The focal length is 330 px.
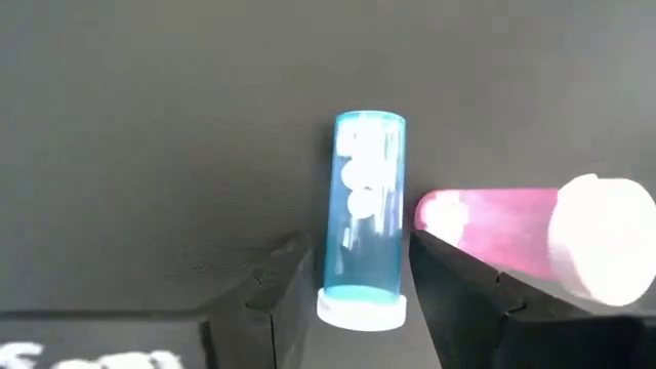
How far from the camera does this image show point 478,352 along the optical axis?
0.066 metres

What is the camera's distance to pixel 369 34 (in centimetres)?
12.2

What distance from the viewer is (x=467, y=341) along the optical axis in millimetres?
70

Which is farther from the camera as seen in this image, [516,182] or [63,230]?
[516,182]

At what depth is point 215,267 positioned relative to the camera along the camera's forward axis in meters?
0.104

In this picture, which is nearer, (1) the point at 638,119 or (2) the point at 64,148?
(2) the point at 64,148

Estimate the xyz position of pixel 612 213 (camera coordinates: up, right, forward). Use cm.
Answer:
(-0.6, 6.2, 7.2)

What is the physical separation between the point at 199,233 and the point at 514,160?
0.130m

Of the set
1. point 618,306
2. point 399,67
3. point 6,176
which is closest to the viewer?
point 6,176

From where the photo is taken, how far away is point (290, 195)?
0.112 metres

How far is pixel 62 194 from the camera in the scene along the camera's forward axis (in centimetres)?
9.1

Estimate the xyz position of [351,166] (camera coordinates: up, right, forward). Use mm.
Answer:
(5, 6, 96)

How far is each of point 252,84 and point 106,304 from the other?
0.260 feet

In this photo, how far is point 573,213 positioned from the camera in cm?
7.2

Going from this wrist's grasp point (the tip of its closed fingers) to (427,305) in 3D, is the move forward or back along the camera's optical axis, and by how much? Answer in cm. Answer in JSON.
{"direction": "back", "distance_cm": 1.9}

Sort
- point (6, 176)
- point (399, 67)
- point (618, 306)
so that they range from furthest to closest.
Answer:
point (618, 306)
point (399, 67)
point (6, 176)

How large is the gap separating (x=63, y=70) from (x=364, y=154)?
0.088 meters

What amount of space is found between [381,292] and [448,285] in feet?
0.062

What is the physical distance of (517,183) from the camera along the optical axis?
0.144 meters

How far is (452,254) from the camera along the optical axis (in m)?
0.084

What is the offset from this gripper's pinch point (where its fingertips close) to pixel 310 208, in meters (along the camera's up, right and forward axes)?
(0.011, -0.017, 0.005)

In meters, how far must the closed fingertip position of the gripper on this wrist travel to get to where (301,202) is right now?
0.024

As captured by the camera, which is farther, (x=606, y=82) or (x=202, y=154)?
(x=606, y=82)

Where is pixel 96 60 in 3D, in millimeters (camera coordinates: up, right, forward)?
(36, -67, 94)

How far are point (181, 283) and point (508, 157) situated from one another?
0.137 m

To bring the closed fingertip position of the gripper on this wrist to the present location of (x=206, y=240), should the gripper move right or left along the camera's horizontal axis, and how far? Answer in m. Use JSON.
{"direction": "left", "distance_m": 0.049}
